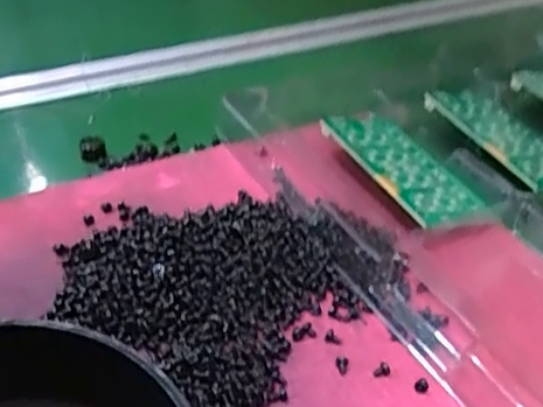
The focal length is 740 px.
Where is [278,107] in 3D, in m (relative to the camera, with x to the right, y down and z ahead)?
(0.005, -0.065, 0.508)

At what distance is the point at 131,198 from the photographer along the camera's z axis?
1.176ft

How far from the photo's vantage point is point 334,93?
527 mm

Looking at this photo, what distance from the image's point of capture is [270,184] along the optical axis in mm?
373

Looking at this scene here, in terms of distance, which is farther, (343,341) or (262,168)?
(262,168)

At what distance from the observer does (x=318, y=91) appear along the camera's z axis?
517mm

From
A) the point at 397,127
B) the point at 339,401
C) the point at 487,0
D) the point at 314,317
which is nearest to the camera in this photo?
the point at 339,401

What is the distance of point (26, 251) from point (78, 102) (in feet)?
0.48

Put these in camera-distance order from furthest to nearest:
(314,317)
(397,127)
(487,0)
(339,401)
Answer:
1. (487,0)
2. (397,127)
3. (314,317)
4. (339,401)

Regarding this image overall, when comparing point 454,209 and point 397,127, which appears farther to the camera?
point 397,127

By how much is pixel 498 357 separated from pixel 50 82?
329 millimetres

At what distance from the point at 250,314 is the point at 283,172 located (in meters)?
0.10

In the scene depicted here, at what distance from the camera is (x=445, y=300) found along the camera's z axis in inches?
12.37

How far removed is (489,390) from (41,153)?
0.27 metres

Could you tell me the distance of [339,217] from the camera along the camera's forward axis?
13.64 inches

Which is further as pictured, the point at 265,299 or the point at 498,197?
the point at 498,197

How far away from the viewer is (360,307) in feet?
1.01

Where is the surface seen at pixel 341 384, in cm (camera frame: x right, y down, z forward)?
(2.6, 6.8, 27.8)

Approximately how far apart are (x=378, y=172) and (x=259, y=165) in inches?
2.46

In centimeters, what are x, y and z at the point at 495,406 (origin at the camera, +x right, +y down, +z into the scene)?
(8.1, 7.3, 26.9)

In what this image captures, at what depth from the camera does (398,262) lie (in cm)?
32.5

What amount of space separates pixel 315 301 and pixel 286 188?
7.5cm

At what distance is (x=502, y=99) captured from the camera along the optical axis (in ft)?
1.45
